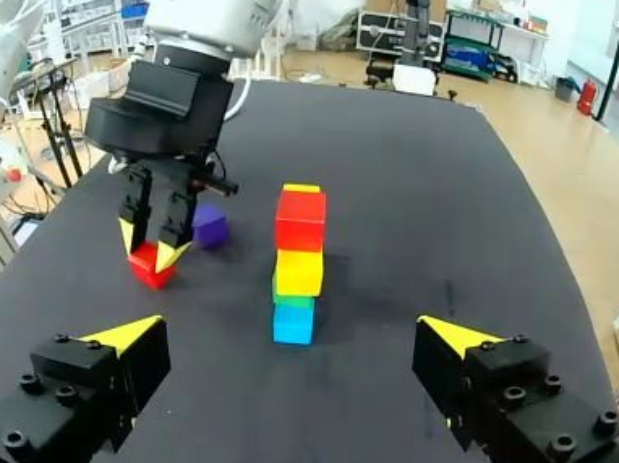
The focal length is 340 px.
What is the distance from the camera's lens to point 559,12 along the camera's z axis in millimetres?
2792

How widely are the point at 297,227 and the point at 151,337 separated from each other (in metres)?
0.136

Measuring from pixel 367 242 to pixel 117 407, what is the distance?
32.0 cm

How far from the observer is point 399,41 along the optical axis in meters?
3.013

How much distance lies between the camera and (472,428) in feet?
0.218

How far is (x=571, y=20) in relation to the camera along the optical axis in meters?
2.803

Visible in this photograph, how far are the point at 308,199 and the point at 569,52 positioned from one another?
5.097 metres

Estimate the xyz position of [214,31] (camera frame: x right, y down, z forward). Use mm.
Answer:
(-64, -133, 195)

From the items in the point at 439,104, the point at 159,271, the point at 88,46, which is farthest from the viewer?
the point at 88,46

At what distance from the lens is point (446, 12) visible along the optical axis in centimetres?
290.2

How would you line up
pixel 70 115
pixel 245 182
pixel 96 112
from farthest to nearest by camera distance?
pixel 70 115, pixel 245 182, pixel 96 112

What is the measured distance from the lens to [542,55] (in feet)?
10.589

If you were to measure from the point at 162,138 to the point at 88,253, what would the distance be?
8.47 inches

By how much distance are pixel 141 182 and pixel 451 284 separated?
31.1cm

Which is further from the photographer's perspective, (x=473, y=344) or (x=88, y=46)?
(x=88, y=46)

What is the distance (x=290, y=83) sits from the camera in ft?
2.295

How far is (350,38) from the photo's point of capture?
341.7cm

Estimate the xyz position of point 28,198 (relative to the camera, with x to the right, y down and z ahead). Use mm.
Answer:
(-1646, -154, 1506)

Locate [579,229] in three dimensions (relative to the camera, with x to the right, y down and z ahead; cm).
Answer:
(148.5, 2.3, 146.1)

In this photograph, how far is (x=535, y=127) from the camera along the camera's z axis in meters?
2.389

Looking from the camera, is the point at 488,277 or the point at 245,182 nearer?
the point at 488,277

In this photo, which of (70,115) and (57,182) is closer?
(57,182)

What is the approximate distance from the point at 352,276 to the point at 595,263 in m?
1.699
